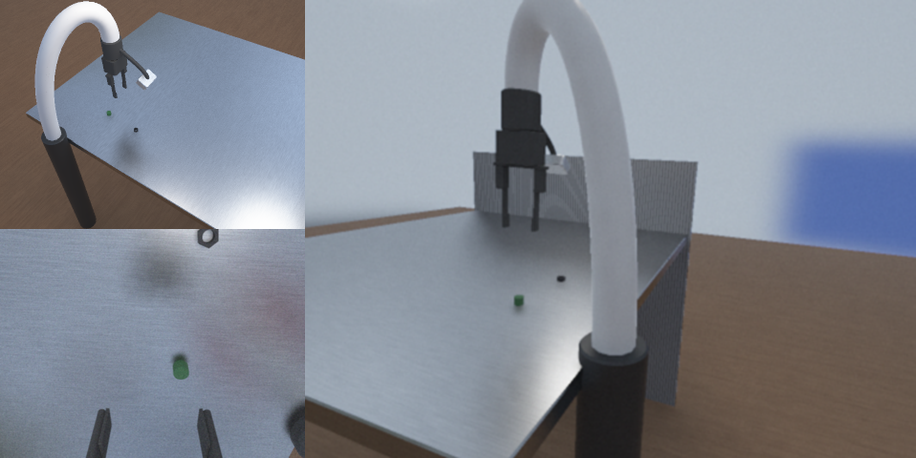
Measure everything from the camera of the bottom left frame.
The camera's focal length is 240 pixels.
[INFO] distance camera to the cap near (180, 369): 0.260 metres
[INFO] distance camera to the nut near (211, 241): 0.199 metres
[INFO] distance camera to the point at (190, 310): 0.239 metres
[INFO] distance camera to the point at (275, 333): 0.249 metres
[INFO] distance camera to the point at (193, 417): 0.316 metres
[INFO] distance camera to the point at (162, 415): 0.316 metres
